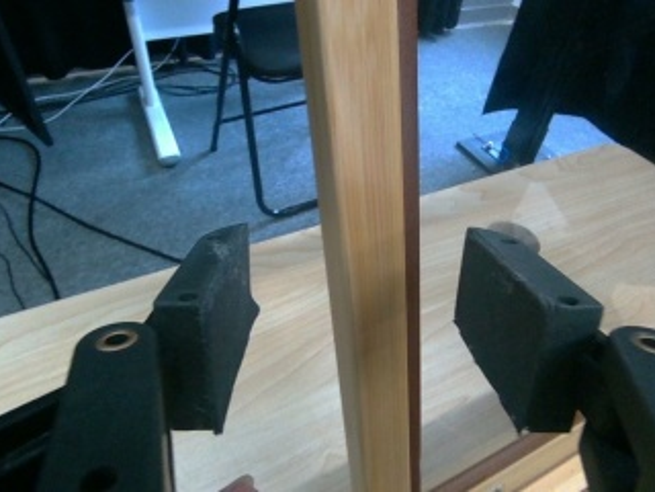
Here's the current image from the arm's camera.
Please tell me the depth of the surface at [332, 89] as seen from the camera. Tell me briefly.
About 0.09 m from the camera.
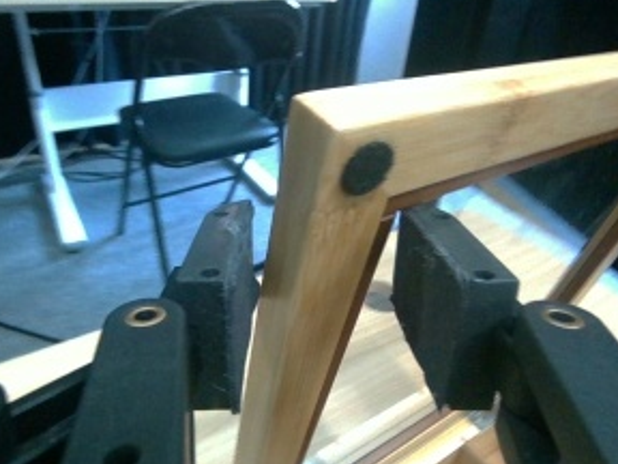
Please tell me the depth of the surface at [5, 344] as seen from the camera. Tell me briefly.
About 1.10 m from the camera.
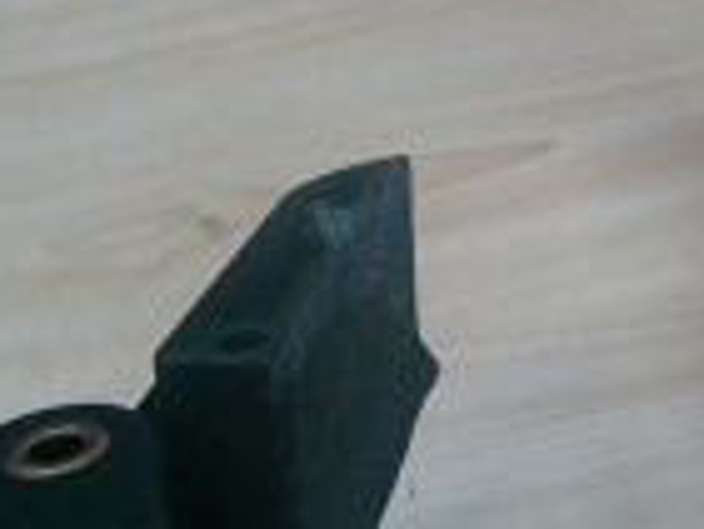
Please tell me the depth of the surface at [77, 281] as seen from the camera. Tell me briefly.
About 0.29 m from the camera.
